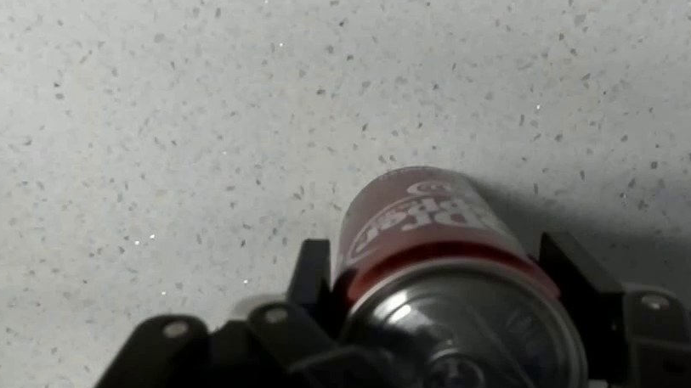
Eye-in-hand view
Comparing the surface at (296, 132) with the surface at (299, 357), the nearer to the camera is the surface at (299, 357).
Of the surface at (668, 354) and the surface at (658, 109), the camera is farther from the surface at (658, 109).
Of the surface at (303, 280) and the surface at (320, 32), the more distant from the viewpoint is the surface at (320, 32).
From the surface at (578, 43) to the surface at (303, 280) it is 15.1 cm.
